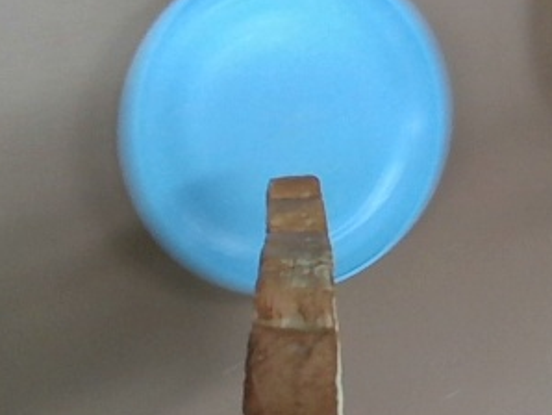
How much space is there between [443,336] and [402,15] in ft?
0.768

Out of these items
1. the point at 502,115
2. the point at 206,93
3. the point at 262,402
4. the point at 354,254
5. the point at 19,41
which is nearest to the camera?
the point at 262,402

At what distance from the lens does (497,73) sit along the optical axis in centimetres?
48.4

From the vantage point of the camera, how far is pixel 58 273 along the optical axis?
422 millimetres

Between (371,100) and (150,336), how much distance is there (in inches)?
7.86

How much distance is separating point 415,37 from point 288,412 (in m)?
0.343

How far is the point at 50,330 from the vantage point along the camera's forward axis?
0.428 m

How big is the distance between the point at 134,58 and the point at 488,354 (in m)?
0.337

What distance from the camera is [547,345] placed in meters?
0.556

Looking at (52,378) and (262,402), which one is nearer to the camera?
(262,402)

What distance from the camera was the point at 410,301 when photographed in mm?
504

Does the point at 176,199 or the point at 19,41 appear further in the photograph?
the point at 176,199

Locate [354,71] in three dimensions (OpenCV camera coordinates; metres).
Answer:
(0.049, -0.083, 0.441)

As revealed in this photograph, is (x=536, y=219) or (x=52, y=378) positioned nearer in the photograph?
(x=52, y=378)

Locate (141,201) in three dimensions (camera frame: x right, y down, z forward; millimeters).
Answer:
(-73, -3, 407)

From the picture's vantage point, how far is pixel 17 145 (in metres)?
0.401

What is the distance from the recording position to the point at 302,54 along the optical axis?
1.412 ft

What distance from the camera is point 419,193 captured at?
18.15 inches

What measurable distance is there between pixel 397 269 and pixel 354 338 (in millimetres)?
56

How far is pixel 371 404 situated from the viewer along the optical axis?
514mm

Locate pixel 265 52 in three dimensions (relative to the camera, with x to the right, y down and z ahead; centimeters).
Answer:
(-0.5, -9.0, 42.4)

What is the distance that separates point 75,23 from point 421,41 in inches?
7.84

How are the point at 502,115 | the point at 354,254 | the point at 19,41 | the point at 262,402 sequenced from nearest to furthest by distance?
the point at 262,402
the point at 19,41
the point at 354,254
the point at 502,115
